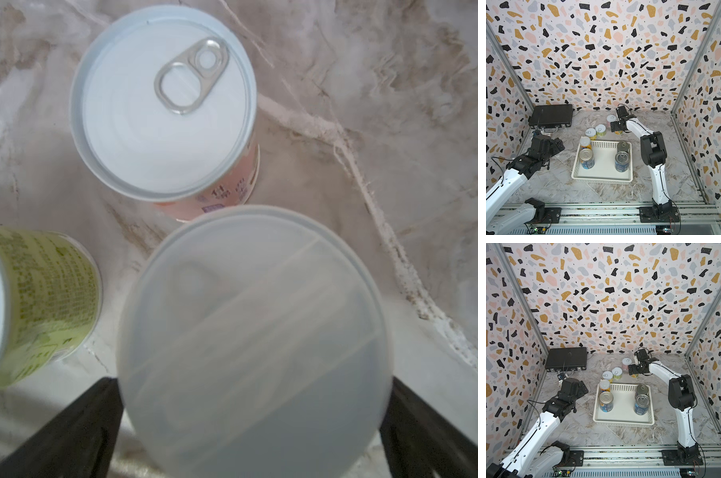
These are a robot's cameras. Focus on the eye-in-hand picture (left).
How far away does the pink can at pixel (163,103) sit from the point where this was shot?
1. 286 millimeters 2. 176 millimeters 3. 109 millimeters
3
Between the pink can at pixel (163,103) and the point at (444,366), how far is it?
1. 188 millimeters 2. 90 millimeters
1
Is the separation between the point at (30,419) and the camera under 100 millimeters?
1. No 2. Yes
1
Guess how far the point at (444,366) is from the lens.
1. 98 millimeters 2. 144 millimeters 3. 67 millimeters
2
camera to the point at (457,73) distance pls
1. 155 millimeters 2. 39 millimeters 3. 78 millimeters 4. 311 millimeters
1
